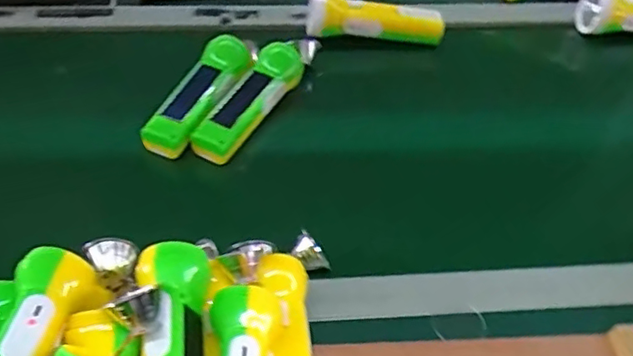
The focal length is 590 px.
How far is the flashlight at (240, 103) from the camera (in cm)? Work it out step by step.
Endpoints: (296, 46), (203, 158)
Actual span ≈ 15.7 cm
Span in the image = √((296 − 203)² + (158 − 46)²) = 146 px
Depth = focal length × actual span / span in the image = 590 × 15.7 / 146 = 63.4 cm
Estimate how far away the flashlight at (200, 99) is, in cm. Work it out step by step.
Endpoints: (241, 39), (151, 152)
Actual span ≈ 15.5 cm
Span in the image = √((241 − 151)² + (152 − 39)²) = 144 px
Depth = focal length × actual span / span in the image = 590 × 15.5 / 144 = 63.5 cm
